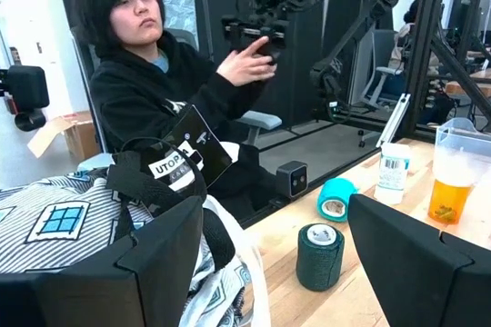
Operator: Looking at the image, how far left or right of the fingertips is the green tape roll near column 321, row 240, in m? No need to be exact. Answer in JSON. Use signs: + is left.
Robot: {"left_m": -0.05}
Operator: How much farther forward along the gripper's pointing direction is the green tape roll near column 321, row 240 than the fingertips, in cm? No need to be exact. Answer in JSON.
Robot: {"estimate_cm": 15}
